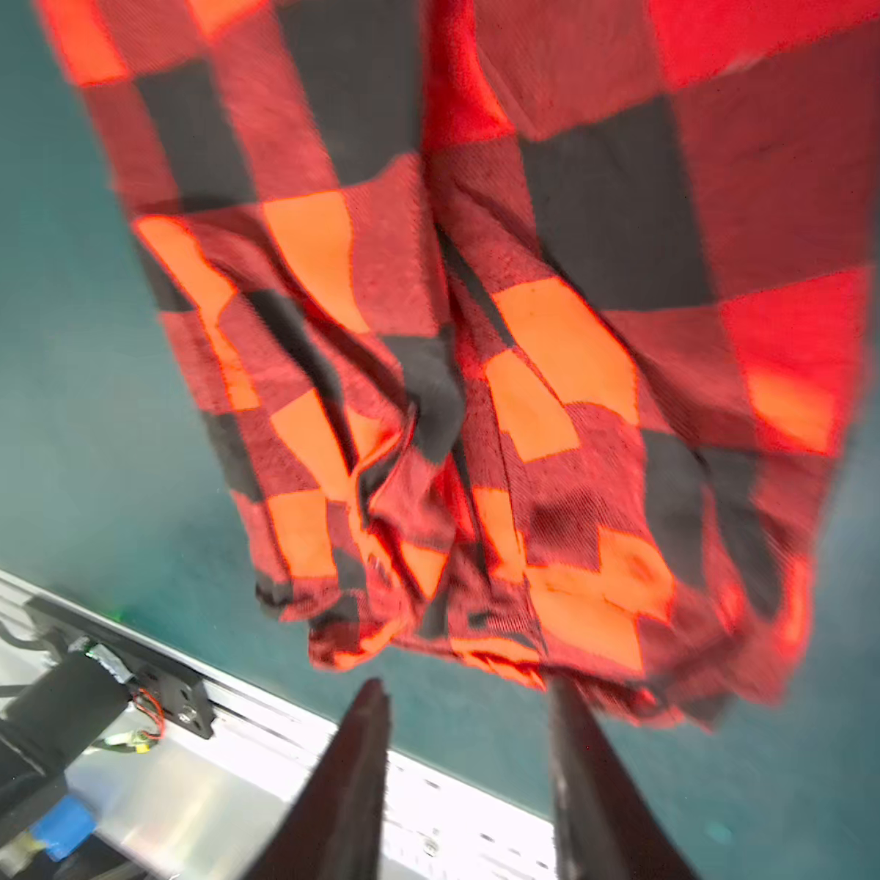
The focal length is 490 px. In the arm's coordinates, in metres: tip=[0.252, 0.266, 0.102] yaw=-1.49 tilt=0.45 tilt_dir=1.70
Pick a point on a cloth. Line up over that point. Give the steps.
Cloth: at (503, 230)
Where the gripper would land: (557, 475)
Offset right in the picture ≈ -0.021 m
Offset up in the picture ≈ 0.071 m
Picture right, in the arm's axes = (cos(yaw), sin(yaw)) = (cos(-1.49), sin(-1.49)) = (0.081, -0.997)
Picture up, in the arm's axes = (-sin(yaw), cos(yaw)) = (0.997, 0.081)
Move = offset right × picture right + offset up × picture up = -0.021 × (0.081, -0.997) + 0.071 × (0.997, 0.081) = (0.069, 0.027) m
Target = tip + move = (0.252, 0.266) + (0.069, 0.027) = (0.321, 0.293) m
Distance to move = √(0.069² + 0.027²) = 0.074 m
Lined up already (within 0.02 m)? 0.074 ≥ 0.02, so no
